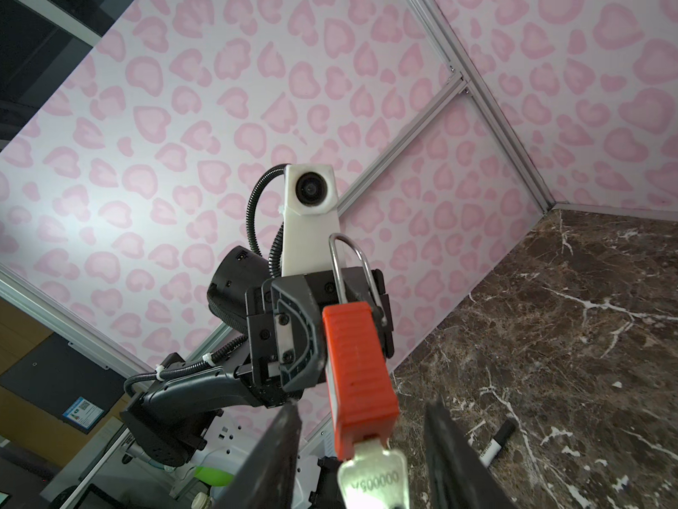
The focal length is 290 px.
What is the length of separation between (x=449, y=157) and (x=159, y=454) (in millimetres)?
790

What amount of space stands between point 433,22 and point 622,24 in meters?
0.36

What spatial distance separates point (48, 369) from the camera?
75.3 cm

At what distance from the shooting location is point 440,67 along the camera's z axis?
67.0 cm

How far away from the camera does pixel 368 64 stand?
2.157 ft

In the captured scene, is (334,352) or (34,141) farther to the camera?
(34,141)

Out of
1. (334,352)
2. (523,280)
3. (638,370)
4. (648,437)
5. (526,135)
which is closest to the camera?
(334,352)

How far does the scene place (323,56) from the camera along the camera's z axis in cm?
64.7

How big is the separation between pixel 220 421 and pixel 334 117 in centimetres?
61.4

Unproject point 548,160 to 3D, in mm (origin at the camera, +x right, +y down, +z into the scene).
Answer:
(511, -214, 657)

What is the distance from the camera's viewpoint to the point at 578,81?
1.557 feet

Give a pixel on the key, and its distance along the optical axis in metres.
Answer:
(373, 482), 0.095 metres

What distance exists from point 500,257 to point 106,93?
39.78 inches

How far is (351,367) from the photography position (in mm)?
103

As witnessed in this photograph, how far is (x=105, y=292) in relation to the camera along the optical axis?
2.289ft

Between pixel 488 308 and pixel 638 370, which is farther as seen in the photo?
pixel 488 308

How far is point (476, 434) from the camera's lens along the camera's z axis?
0.48 meters

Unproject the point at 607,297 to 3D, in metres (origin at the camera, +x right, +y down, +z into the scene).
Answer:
(0.465, 0.069, 0.458)
